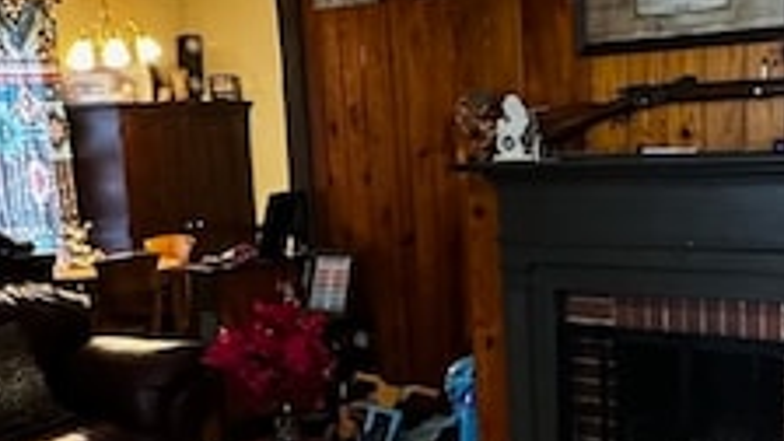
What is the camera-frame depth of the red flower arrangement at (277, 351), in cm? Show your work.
Edge pixels: (205, 358), (336, 359)
Actual size across the line of sight ≈ 26.5 cm
Apparent size = √((336 − 205)² + (359 − 358)²) = 131 px
Focal length ≈ 1220 px
Distance from the camera = focal length × actual size / apparent size = 1220 × 26.5 / 131 = 246.8 cm
